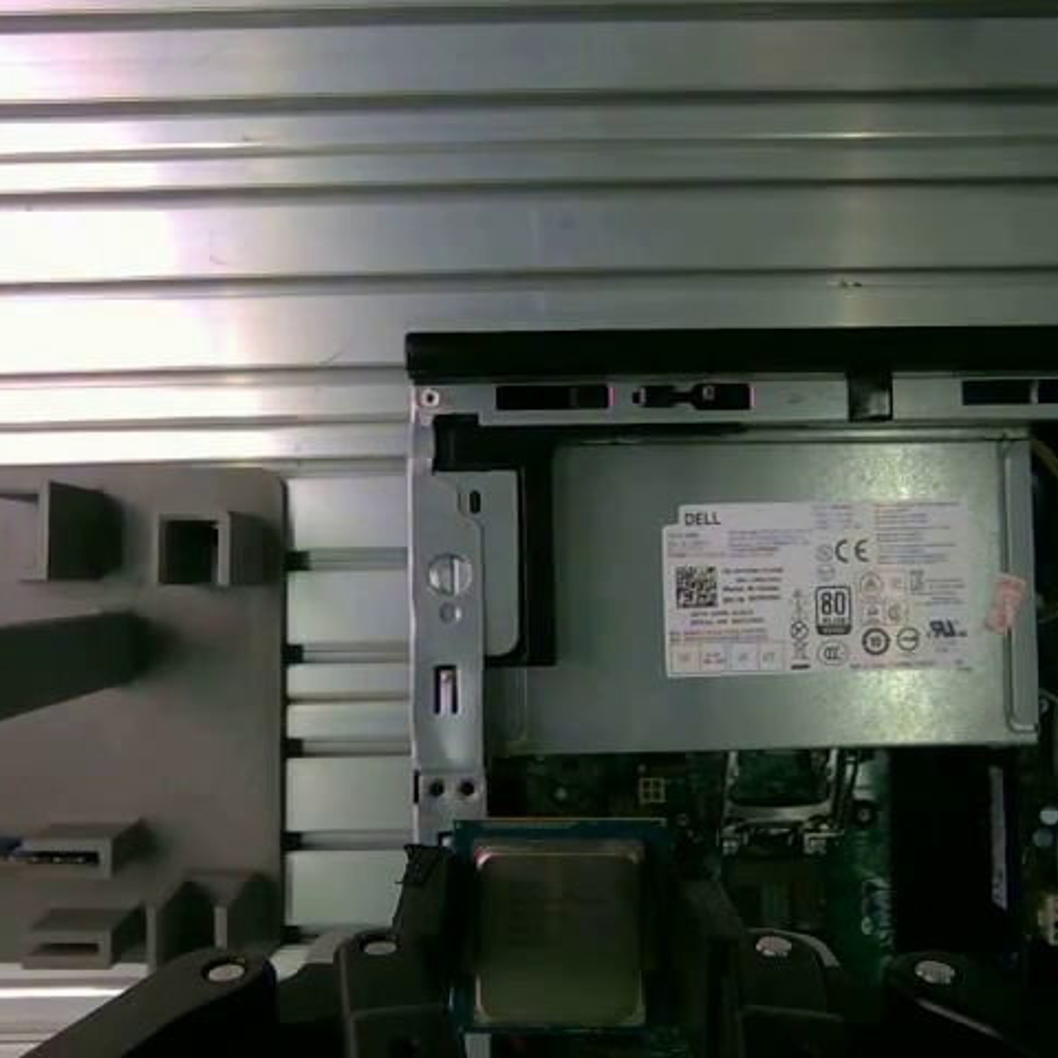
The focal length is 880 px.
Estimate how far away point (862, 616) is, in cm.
21.6
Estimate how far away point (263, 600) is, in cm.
37.0
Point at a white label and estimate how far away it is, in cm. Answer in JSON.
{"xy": [785, 589], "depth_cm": 21.6}
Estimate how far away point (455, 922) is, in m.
0.14
